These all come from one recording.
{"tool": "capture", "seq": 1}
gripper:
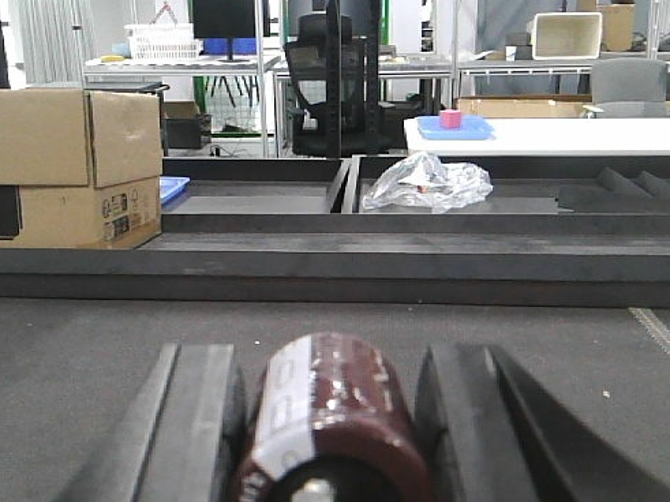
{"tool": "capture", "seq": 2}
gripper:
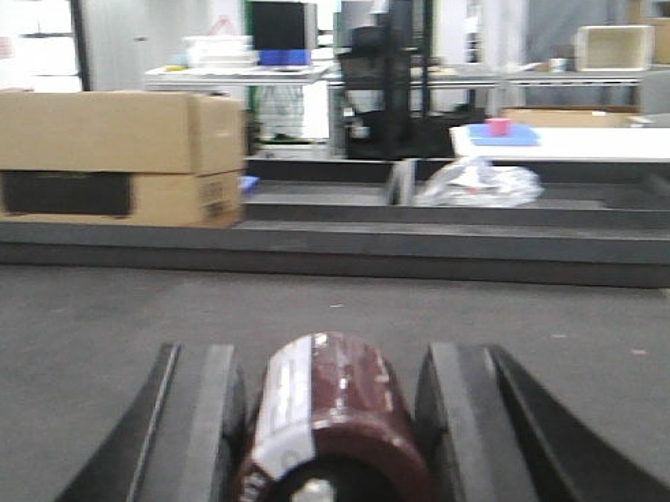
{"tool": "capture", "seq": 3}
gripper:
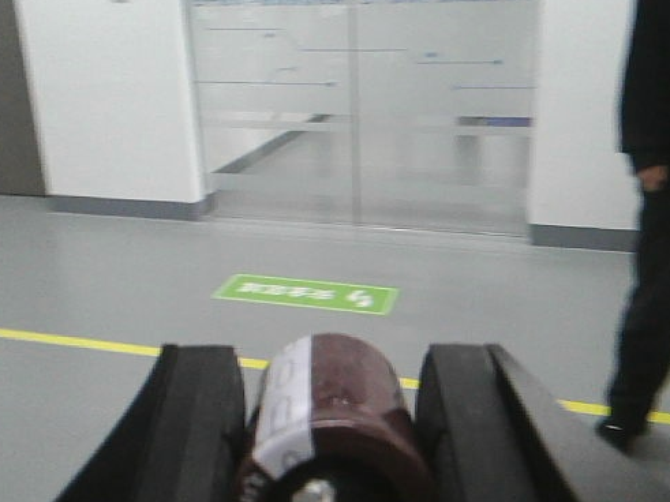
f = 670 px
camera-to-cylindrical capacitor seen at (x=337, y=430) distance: 91 mm
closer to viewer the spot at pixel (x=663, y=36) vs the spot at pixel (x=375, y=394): the spot at pixel (x=375, y=394)
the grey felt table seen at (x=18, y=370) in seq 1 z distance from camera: 793 mm
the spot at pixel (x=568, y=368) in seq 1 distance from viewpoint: 762 mm
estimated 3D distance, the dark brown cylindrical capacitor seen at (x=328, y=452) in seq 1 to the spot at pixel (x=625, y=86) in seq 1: 3092 mm
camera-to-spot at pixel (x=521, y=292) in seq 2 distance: 987 mm
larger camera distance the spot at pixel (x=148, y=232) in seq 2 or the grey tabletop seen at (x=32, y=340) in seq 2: the spot at pixel (x=148, y=232) in seq 2
